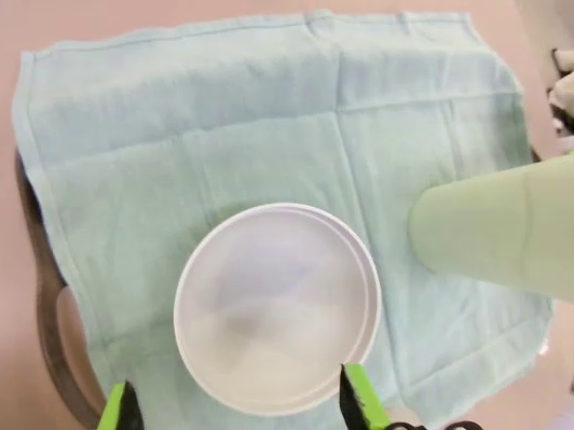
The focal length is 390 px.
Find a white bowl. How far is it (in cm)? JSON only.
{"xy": [278, 294], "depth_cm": 24.1}
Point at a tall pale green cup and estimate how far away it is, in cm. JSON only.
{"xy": [537, 227], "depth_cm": 16.1}
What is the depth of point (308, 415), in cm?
26.6
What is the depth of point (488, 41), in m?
0.32
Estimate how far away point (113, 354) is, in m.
0.21
